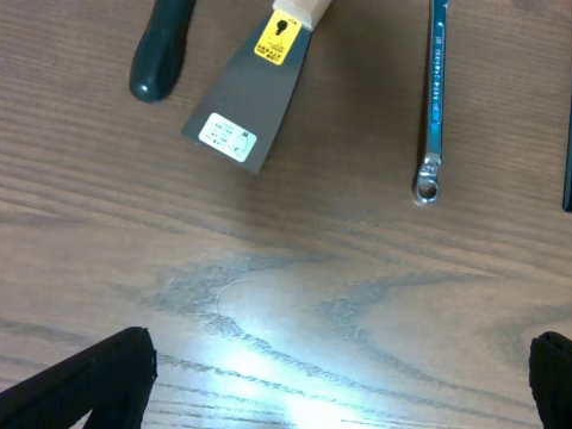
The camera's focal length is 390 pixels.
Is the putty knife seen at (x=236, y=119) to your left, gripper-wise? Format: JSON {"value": true}
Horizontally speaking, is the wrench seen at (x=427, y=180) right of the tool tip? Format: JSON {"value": true}
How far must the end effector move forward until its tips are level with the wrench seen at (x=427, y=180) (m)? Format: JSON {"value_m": 0.153}
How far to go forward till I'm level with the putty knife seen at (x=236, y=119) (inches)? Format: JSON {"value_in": 6.2}
